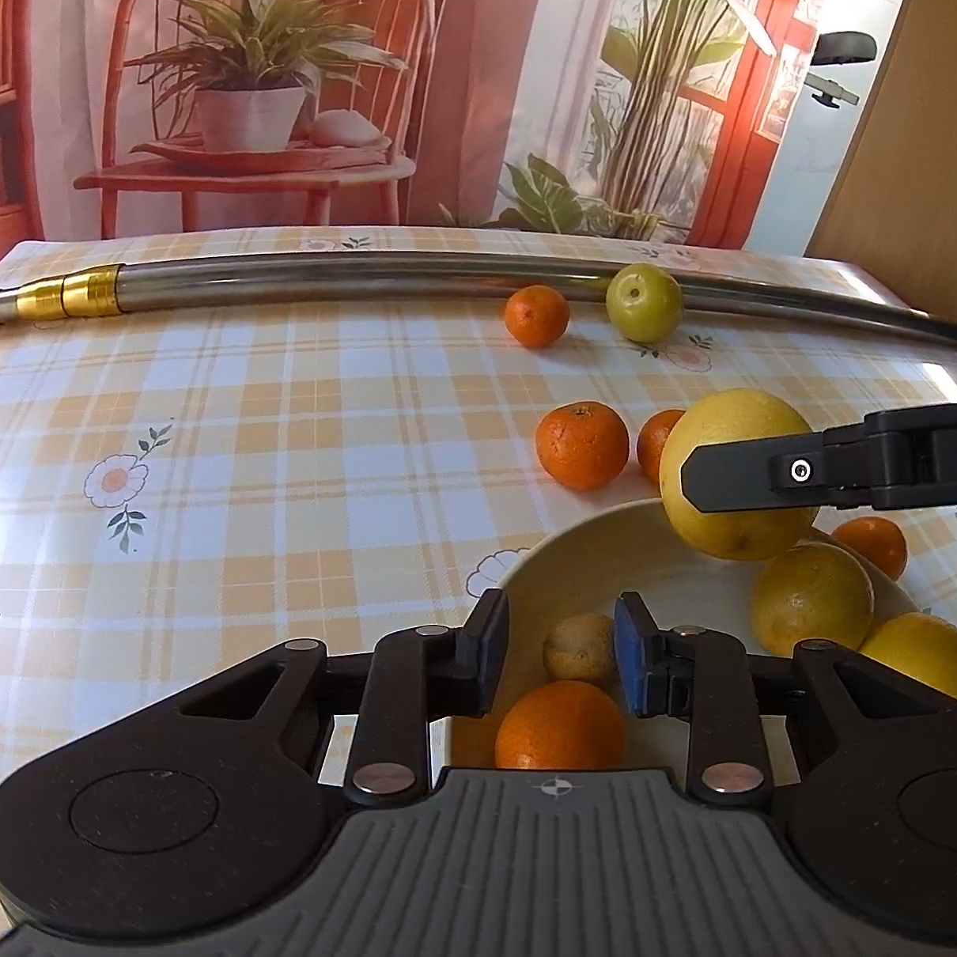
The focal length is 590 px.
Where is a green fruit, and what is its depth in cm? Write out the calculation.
Pixel: (642, 313)
Endpoints: (615, 275), (672, 332)
Span in pixels = √((672 − 615)² + (332 − 275)²) = 81 px
True span ≈ 4.8 cm
Depth = focal length × true span / span in pixels = 590 × 4.8 / 81 = 35.0 cm
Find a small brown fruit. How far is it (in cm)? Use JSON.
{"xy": [579, 648], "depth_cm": 17.0}
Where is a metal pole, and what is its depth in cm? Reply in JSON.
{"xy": [371, 278], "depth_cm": 32.2}
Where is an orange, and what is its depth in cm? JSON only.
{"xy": [560, 724], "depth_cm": 14.0}
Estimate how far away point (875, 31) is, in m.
0.690
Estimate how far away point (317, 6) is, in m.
0.477
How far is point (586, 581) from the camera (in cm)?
20.1
